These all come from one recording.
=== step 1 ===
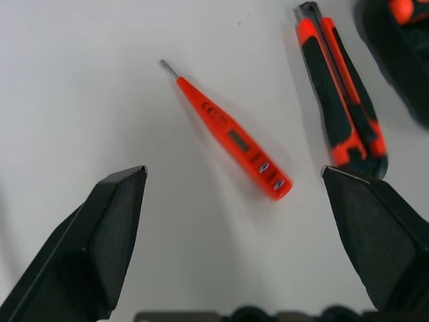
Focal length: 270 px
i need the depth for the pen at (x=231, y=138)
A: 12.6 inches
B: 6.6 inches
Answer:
B: 6.6 inches
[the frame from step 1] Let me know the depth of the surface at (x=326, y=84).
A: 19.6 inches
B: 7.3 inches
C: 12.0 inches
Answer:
B: 7.3 inches
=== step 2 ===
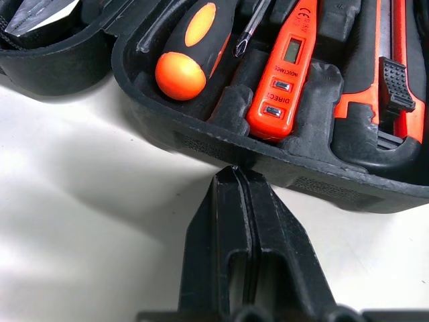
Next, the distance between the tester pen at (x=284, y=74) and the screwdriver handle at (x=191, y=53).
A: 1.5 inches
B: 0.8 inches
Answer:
A: 1.5 inches
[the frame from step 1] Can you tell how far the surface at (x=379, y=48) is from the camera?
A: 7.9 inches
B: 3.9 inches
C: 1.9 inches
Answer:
A: 7.9 inches
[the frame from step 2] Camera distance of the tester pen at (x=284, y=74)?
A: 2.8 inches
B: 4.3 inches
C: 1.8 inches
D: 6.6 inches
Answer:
B: 4.3 inches
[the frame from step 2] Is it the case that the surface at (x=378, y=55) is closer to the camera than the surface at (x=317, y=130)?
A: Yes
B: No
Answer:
B: No
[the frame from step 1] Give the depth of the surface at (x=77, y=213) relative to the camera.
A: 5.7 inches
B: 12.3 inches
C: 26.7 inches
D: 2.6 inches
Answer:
D: 2.6 inches
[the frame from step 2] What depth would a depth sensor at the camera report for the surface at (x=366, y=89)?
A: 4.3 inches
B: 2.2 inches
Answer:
A: 4.3 inches
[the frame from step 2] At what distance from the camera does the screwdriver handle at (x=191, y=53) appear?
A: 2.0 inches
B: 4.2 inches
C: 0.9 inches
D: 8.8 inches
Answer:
B: 4.2 inches
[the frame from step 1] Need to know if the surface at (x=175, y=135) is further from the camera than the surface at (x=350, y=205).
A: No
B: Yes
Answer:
B: Yes
